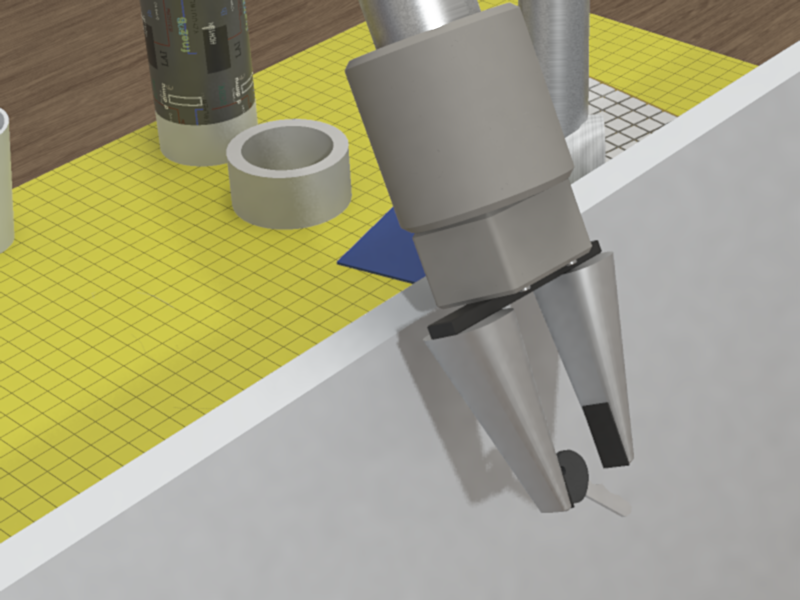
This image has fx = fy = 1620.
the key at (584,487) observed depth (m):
0.67
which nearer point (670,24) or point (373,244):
point (373,244)
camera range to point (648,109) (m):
1.42
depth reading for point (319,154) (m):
1.36
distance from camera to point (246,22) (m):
1.37
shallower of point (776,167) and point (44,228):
point (776,167)
